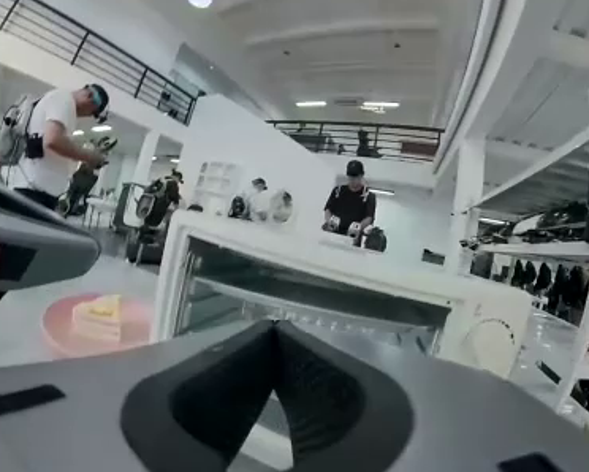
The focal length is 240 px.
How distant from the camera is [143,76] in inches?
149.66

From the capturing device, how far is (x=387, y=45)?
4.248 metres

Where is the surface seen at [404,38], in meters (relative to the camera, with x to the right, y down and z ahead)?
(2.483, -4.167, 3.924)

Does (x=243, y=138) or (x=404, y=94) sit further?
(x=404, y=94)

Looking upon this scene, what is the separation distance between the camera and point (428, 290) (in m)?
0.217

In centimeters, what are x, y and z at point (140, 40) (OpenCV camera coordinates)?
(-324.7, -405.9, 344.3)

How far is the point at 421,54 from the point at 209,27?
5214 millimetres

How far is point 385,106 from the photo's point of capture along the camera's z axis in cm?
653.1

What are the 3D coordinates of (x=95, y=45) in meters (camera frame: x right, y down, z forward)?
(-3.662, -3.424, 2.705)

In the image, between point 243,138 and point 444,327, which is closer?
point 444,327

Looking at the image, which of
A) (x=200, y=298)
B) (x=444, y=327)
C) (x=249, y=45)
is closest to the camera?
(x=444, y=327)

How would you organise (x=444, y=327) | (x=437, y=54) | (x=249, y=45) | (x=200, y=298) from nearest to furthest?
(x=444, y=327) → (x=200, y=298) → (x=437, y=54) → (x=249, y=45)

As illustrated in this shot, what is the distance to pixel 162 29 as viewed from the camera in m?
3.740

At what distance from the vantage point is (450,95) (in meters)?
4.429

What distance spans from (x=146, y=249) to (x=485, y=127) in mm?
3316

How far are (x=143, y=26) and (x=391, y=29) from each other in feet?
17.680

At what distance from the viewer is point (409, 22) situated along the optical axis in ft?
11.451

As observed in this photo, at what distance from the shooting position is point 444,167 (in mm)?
3344

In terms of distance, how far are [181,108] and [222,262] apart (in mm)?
6378

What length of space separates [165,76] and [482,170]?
6.100 m

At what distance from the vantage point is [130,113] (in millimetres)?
3882

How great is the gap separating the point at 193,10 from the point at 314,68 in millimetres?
3535

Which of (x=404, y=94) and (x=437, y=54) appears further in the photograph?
(x=404, y=94)
